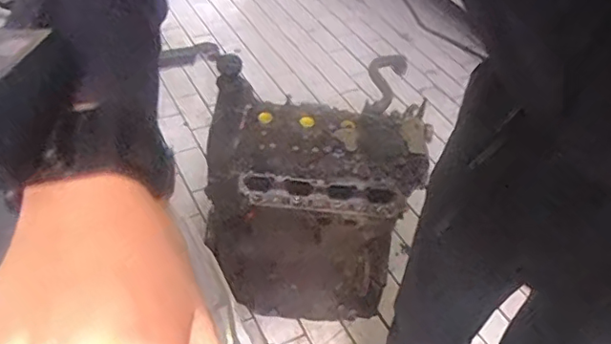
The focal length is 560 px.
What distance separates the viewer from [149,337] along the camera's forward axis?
18.5cm

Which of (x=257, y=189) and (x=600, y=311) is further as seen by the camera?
(x=257, y=189)

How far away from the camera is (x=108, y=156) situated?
229mm

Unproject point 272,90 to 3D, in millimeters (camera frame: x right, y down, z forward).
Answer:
(-141, -350, 2402)

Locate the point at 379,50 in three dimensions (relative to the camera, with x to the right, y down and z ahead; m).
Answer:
(0.337, -0.554, 2.551)

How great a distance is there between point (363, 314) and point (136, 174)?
4.096 feet

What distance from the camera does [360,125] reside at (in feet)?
3.79

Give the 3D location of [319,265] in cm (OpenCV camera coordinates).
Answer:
(3.4, 22.6, 135.8)

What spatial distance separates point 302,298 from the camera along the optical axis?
139.7 cm

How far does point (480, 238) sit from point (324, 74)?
186.6cm

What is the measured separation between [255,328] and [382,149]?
1.959ft

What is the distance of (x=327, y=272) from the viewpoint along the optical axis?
136.4 cm

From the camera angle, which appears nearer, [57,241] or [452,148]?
[57,241]

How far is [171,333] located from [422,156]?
3.213 feet

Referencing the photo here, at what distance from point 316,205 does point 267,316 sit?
0.38m

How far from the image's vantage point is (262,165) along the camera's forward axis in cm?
110.5

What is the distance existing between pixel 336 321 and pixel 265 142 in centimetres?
58.5

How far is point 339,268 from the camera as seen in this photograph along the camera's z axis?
4.447 feet

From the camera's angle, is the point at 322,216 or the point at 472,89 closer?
the point at 472,89

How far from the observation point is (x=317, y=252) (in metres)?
1.34

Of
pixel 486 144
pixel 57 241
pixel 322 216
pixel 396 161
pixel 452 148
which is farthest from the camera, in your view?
pixel 322 216

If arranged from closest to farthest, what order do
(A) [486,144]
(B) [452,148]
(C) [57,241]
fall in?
(C) [57,241]
(A) [486,144]
(B) [452,148]

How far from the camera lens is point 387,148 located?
1.12m
